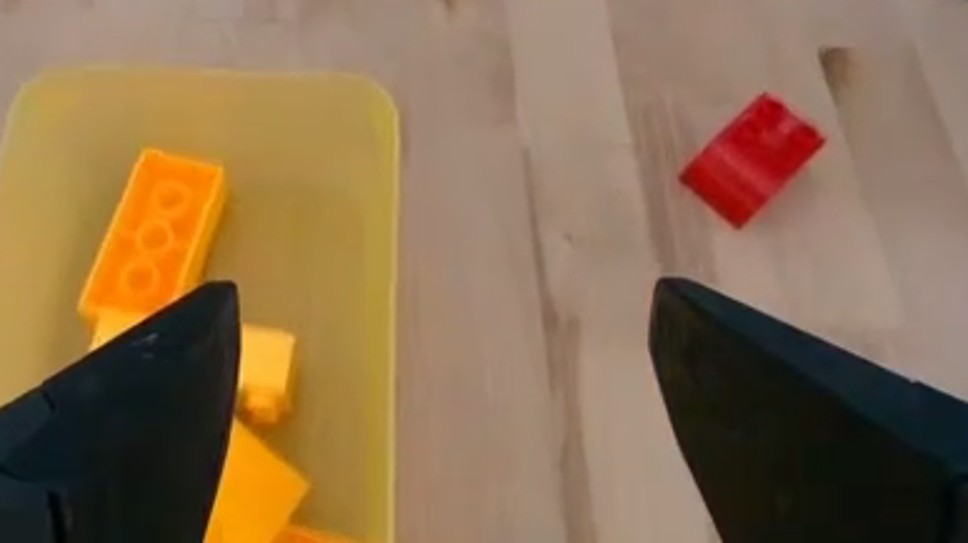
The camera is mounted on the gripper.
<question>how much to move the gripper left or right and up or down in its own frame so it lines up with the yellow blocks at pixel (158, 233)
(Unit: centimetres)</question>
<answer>left by 8.5 cm and down by 6.0 cm</answer>
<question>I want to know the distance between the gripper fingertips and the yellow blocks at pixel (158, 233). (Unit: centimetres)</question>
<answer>19.6 cm</answer>
